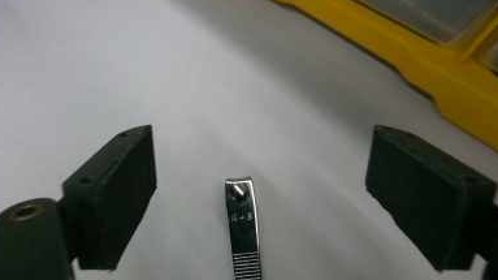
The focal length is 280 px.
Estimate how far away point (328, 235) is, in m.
0.114
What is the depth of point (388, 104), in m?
0.148
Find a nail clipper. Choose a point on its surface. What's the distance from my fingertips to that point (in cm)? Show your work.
Where the fingertips would meet: at (259, 140), depth ≈ 11.2 cm
Nail clipper: at (242, 232), depth ≈ 10.9 cm
Ahead = object depth − fingertip depth = 10.9 − 11.2 = -0.3 cm
Right of the fingertips ≈ -0.7 cm
Down from the fingertips ≈ 3.5 cm
Distance = √(ahead² + right² + down²) = √((-0.3)² + (-0.7)² + 3.5²) = 3.6 cm
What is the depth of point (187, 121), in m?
0.147
